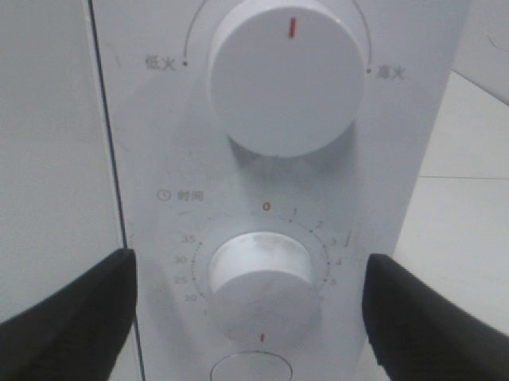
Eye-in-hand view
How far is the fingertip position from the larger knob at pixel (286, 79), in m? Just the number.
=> 0.061
